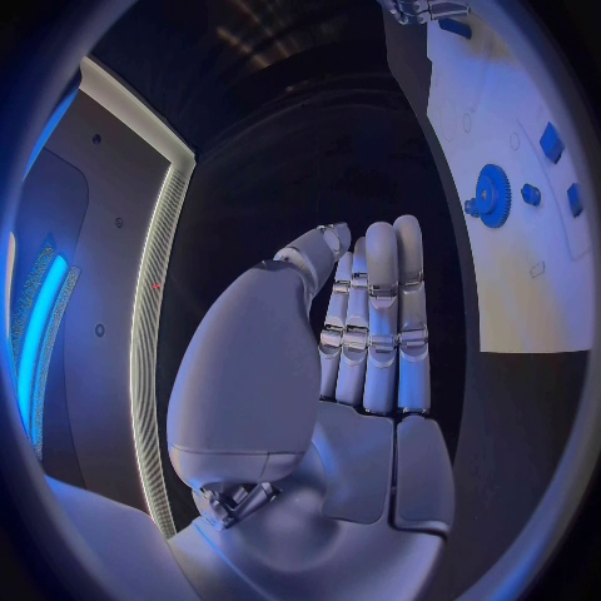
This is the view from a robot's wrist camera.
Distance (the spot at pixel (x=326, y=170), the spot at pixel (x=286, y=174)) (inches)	8
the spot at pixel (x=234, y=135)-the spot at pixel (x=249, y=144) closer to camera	spot at pixel (x=249, y=144)
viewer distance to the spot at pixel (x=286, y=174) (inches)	28
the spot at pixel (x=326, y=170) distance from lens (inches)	24
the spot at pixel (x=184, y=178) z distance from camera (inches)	52
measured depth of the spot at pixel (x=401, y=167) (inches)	17
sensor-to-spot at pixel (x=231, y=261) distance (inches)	31
